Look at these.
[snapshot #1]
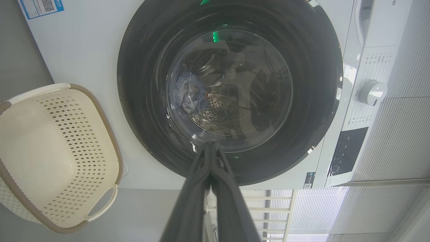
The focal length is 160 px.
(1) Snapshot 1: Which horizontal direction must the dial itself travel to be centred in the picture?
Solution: left
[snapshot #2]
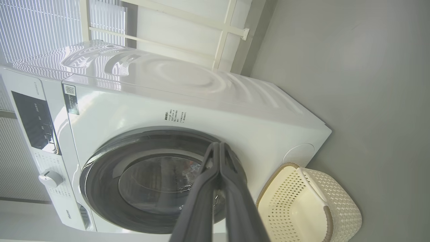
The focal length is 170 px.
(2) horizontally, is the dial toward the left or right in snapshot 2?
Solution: left
